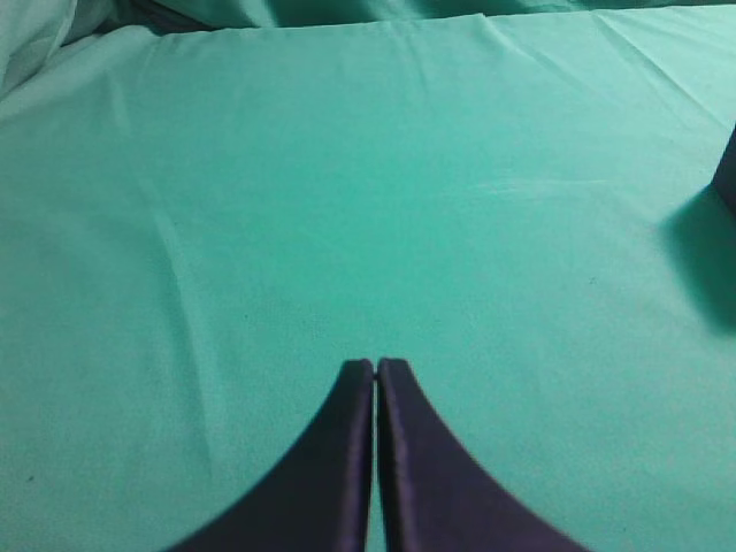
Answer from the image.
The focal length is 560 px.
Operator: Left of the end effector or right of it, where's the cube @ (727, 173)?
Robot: right
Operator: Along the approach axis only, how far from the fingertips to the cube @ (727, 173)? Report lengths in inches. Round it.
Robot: 10
